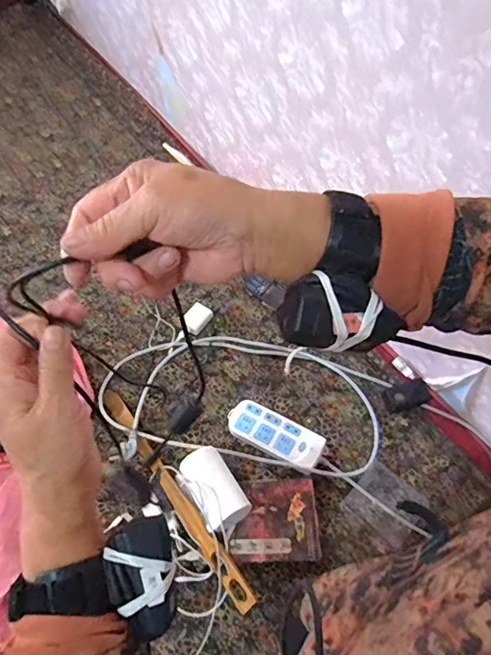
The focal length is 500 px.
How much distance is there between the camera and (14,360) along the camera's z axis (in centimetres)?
32.0

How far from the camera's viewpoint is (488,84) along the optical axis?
60.6 centimetres

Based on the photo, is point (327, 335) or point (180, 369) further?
point (180, 369)

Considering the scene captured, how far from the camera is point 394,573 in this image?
36.7cm

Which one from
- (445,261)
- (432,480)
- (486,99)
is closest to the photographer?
(445,261)

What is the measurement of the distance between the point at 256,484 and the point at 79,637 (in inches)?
25.21

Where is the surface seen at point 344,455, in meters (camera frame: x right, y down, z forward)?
(0.188, 0.244, 0.936)

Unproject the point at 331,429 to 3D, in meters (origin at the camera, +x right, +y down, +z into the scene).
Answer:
(0.167, 0.201, 0.961)

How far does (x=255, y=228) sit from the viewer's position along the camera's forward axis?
11.65 inches

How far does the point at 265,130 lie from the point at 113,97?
0.642m

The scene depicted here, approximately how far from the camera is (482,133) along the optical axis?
2.100 feet

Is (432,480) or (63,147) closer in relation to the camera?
(432,480)

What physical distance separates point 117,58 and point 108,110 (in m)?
0.202

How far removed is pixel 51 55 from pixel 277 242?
5.140ft

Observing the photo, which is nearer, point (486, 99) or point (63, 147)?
point (486, 99)

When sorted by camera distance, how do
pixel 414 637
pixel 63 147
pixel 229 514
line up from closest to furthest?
pixel 414 637, pixel 229 514, pixel 63 147

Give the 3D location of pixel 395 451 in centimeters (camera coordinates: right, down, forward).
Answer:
(28.3, 23.6, 92.8)

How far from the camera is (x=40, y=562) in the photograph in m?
0.297

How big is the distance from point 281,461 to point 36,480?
662 millimetres

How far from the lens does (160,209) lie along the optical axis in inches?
11.07

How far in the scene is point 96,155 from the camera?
1.351m

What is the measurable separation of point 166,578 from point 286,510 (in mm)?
583

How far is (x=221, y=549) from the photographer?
79.4 cm
